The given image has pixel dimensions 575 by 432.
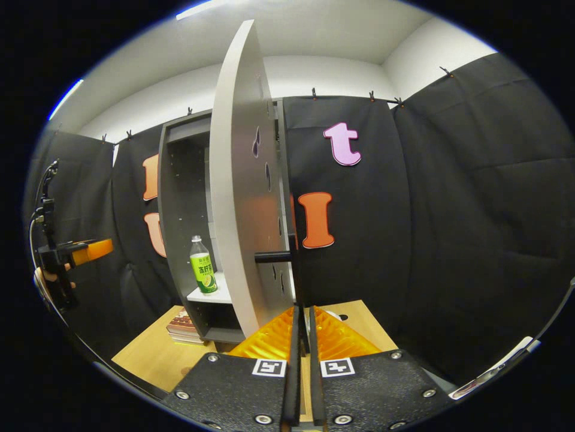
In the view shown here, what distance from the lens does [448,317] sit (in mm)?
573

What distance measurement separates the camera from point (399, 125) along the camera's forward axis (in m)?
0.954

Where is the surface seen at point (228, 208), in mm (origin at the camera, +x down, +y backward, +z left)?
(-5, -113, 36)

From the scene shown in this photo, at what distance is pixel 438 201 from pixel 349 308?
802 millimetres

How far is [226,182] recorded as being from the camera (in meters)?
0.112

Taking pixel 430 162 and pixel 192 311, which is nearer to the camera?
pixel 192 311

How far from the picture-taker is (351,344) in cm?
7.5

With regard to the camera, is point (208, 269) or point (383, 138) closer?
point (208, 269)

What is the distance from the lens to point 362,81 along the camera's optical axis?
975mm

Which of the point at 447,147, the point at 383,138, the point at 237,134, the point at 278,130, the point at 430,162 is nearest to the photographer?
the point at 237,134

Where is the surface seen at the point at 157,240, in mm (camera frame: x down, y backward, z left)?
(153, -924, 764)

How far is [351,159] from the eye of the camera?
94.5 centimetres

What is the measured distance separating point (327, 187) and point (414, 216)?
562mm

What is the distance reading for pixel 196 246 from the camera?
1.611 ft

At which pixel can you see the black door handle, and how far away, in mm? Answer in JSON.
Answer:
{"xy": [273, 257], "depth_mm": 141}

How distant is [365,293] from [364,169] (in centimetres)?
79.5

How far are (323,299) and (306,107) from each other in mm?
1238

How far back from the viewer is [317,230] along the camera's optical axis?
0.951 m
